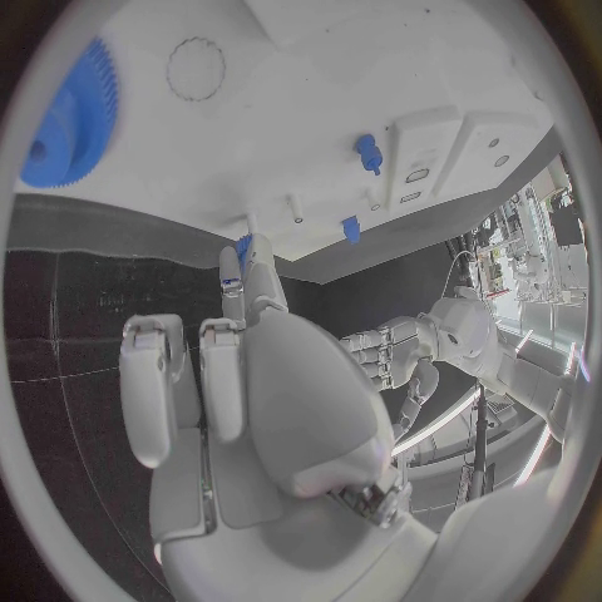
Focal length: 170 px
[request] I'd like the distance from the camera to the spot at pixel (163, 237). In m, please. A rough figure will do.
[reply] Roughly 0.13m.
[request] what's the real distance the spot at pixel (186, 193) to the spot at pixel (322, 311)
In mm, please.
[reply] Close to 891mm.
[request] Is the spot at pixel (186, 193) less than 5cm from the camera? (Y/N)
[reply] N
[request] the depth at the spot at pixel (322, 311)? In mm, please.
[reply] Its depth is about 946mm.
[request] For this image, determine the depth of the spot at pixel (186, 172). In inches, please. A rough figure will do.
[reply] Around 3in.
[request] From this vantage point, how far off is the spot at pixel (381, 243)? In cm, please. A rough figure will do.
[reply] Its depth is about 34cm.
